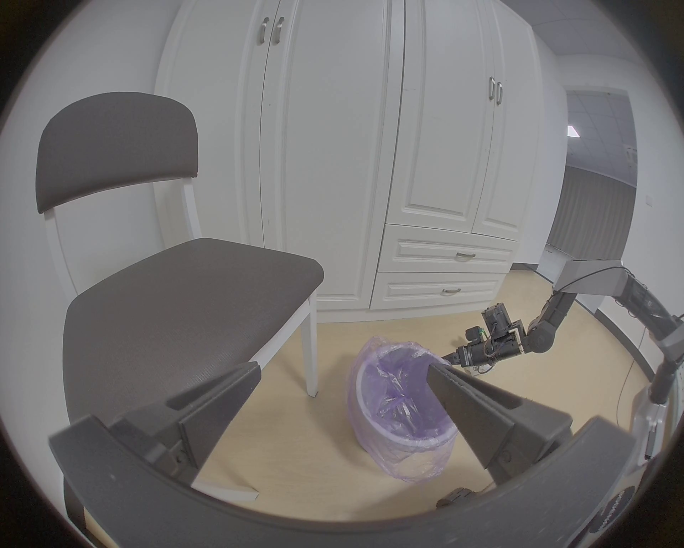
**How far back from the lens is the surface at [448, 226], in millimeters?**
630 mm

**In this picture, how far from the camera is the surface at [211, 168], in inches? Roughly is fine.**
17 in

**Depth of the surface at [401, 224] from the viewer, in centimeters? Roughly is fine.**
61 cm

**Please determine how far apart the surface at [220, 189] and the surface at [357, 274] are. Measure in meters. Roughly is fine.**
0.54 m

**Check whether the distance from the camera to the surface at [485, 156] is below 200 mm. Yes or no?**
No

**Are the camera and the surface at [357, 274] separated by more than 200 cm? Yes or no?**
No

